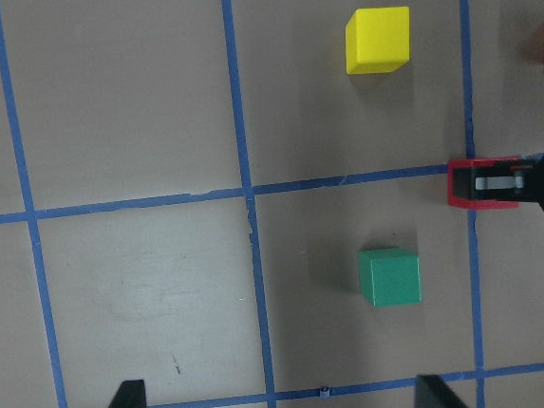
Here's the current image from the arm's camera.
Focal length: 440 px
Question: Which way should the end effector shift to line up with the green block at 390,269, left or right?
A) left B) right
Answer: B)

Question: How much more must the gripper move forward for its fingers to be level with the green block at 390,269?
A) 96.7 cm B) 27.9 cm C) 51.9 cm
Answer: B)

